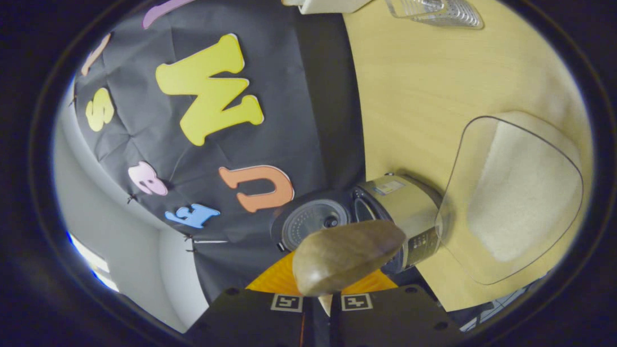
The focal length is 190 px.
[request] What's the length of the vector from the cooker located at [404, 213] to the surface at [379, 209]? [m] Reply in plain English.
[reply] Between the cooker located at [404, 213] and the surface at [379, 209], the distance is 0.053 m.
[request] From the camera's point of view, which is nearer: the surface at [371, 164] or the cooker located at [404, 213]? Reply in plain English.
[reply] Of the two, the surface at [371, 164] and the cooker located at [404, 213], the one nearest the camera is the cooker located at [404, 213].
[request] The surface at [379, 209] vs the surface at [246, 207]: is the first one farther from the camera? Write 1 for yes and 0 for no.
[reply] 0
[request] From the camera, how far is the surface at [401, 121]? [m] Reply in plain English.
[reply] The surface at [401, 121] sits 0.435 m from the camera.
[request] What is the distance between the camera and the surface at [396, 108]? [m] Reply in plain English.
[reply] The surface at [396, 108] has a depth from the camera of 0.429 m.
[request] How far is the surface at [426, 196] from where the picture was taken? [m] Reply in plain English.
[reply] From the lens, the surface at [426, 196] is about 0.336 m away.
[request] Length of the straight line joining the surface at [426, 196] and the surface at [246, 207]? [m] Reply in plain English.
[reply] The surface at [246, 207] lies at a distance from the surface at [426, 196] of about 0.752 m.
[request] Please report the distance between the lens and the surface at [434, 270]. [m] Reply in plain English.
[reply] Seen from the camera, the surface at [434, 270] lies at a depth of 0.423 m.
